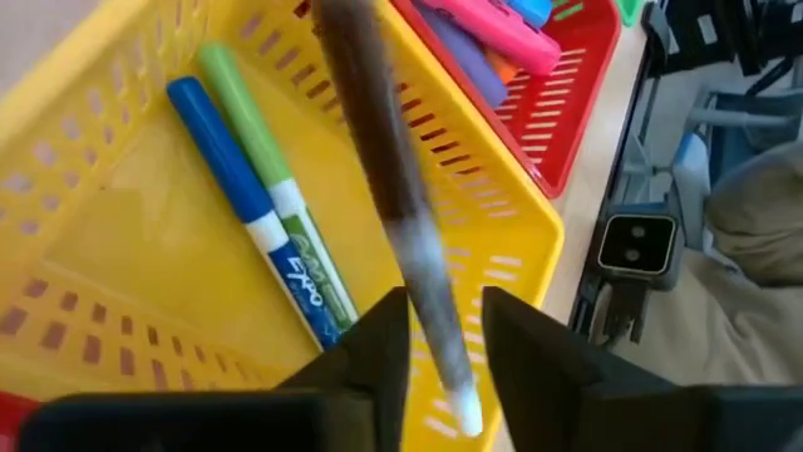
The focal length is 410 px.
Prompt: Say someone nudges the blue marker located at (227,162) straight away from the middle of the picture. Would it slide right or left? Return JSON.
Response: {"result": "left"}

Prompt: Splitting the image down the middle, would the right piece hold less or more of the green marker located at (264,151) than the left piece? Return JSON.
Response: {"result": "less"}

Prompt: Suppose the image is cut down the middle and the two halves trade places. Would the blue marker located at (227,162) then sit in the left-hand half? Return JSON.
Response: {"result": "no"}

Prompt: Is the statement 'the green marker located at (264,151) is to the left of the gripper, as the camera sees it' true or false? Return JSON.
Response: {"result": "true"}

